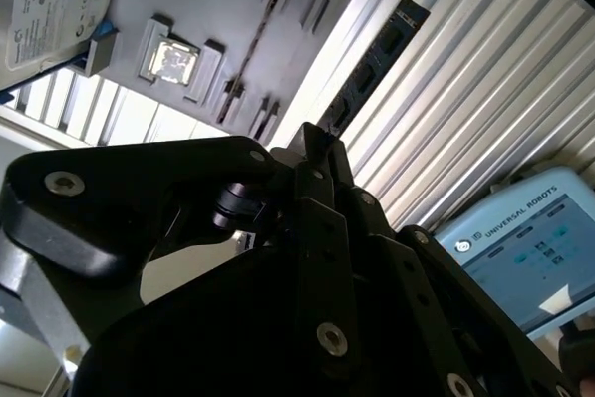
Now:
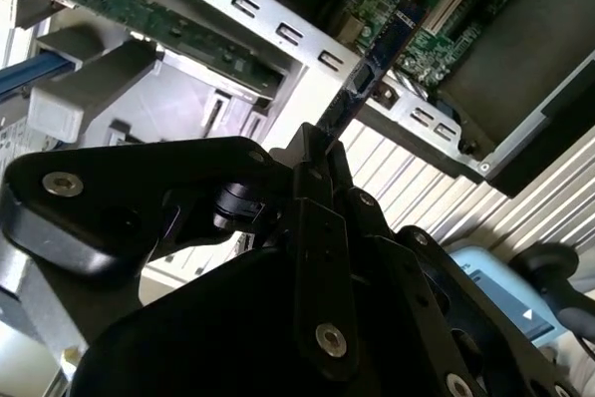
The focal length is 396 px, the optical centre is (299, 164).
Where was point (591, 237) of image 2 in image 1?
out of view
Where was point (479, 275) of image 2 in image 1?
[565, 202]
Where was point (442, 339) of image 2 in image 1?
on the gripper
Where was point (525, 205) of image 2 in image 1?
out of view
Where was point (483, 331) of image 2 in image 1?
on the gripper
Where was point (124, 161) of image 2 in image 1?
on the gripper
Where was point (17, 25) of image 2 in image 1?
out of view
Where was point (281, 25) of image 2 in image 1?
out of view
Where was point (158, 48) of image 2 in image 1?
out of view
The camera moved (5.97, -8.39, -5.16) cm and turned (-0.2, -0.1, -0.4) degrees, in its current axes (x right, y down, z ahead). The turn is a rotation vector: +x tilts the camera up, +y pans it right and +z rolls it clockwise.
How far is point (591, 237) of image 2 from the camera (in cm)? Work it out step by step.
Same point in image 1: out of view, so can't triangulate
Depth by eye ≈ 45.5 cm
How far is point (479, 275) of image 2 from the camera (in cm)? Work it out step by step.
Same point in image 1: (565, 202)
Lens distortion: small
With the camera's turn undone = (565, 202) rotated by (0.2, 0.1, 0.4) degrees = (566, 203)
Shift in x = 566 - 479 = 87 px
Pixels from centre = 566 - 299 = 267 px
Depth = (focal length × move right - pixels from centre × move ahead) / shift = (396 × 5.97 - 267 × (-5.16)) / 87 = (2364.12 - (-1377.72)) / 87 = 3741.84 / 87 = 43.0 cm
